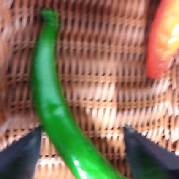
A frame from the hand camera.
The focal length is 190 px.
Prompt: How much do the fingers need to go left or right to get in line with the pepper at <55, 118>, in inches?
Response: 0.7 left

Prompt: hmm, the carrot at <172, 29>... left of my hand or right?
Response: right

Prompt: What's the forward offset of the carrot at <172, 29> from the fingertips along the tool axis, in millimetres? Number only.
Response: 23

